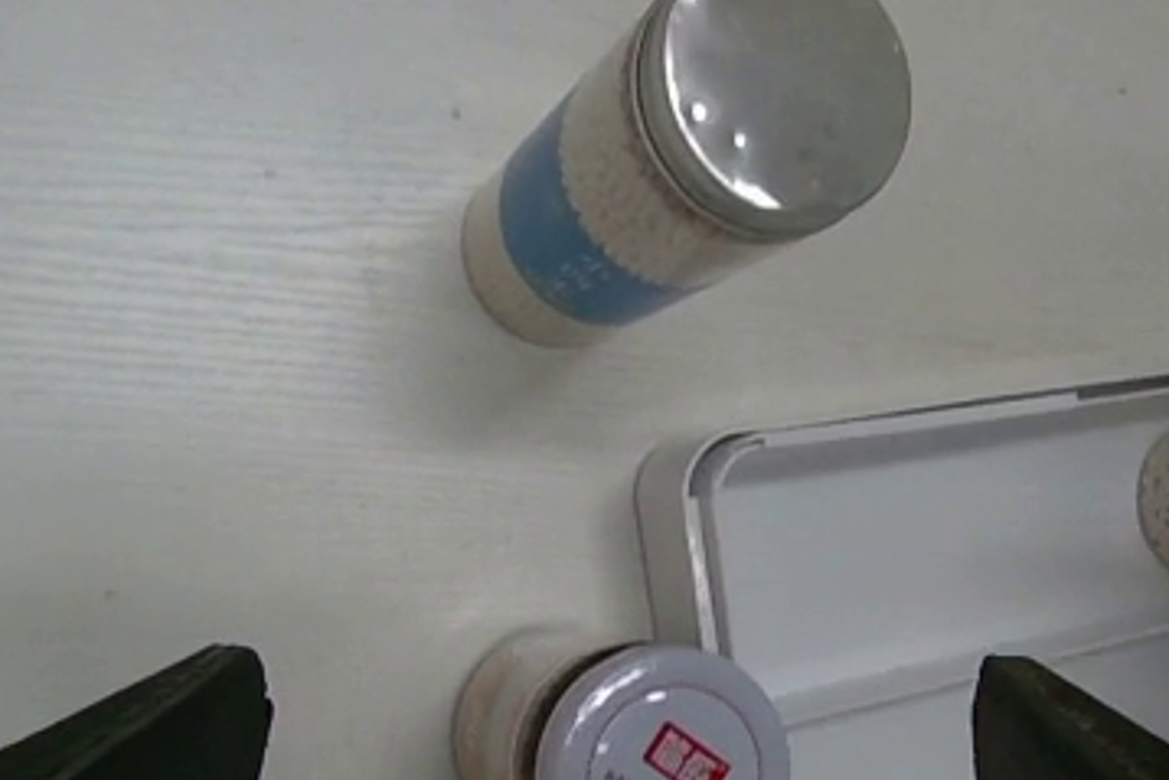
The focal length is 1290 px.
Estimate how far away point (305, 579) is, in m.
0.360
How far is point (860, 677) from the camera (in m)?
0.420
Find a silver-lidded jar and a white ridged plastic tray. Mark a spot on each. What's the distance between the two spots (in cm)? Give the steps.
Silver-lidded jar: pixel (742, 115), depth ≈ 25.1 cm
White ridged plastic tray: pixel (866, 556), depth ≈ 42.2 cm
Offset in the image plane ≈ 10.3 cm
Depth offset = 42.2 − 25.1 = 17.1 cm
Total distance = √(offset in the image plane² + depth offset²) = √(10.3² + 17.1²) = 20.0 cm
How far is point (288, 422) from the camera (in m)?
0.360
